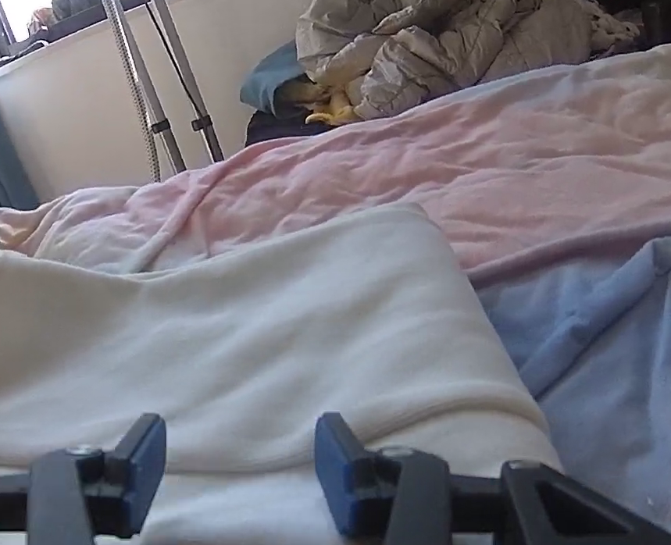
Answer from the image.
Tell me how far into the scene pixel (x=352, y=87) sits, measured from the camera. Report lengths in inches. around 48.0 in
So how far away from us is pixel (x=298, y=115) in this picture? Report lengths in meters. around 1.345 m
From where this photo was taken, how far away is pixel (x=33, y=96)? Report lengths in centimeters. around 160.3 cm
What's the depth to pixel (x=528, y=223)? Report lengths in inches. around 13.6 in
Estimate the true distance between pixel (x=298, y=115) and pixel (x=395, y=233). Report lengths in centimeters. around 114.1 cm
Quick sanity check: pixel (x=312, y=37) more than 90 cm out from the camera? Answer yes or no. yes
